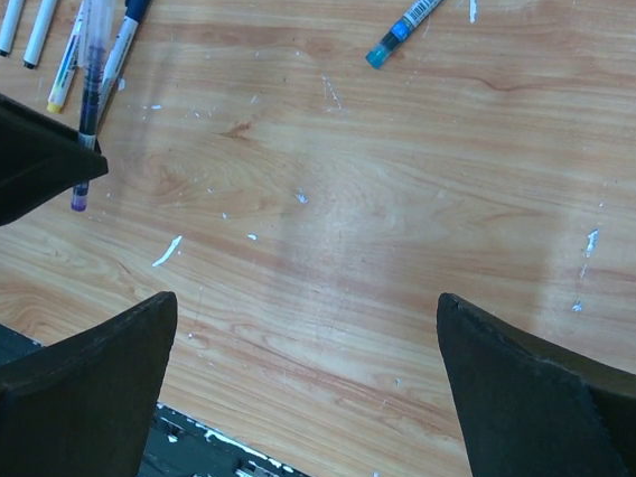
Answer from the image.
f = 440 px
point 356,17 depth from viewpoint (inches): 10.2
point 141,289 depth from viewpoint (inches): 12.7
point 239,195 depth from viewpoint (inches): 11.4
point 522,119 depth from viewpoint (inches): 8.9
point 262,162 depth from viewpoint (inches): 11.2
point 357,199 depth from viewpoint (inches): 10.2
